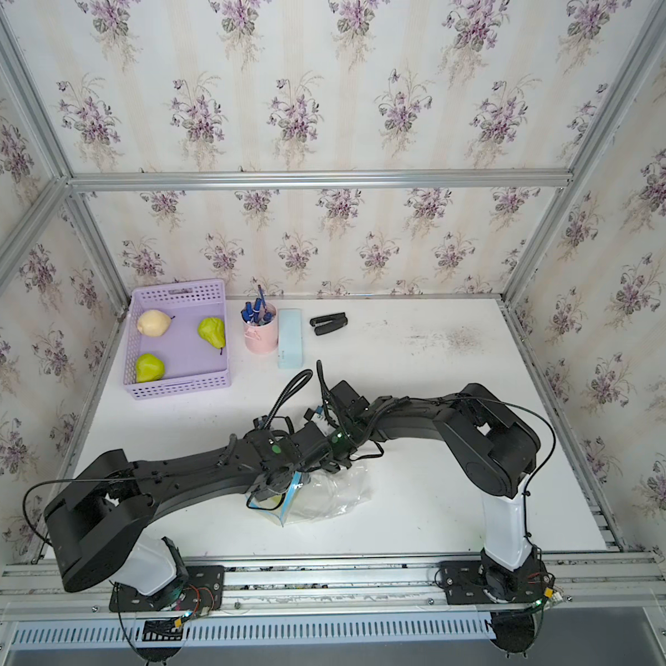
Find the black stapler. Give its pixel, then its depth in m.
(329, 322), 1.134 m
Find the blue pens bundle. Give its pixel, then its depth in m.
(258, 313), 1.075 m
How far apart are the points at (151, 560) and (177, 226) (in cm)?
80.9
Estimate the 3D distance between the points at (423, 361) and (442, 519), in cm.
40.9
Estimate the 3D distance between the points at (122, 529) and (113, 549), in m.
0.031
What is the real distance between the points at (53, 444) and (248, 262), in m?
0.672
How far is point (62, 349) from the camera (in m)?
0.973
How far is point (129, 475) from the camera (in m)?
0.460
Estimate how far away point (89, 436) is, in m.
0.950
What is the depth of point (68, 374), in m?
0.993
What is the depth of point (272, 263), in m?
1.183
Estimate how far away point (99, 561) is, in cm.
41.8
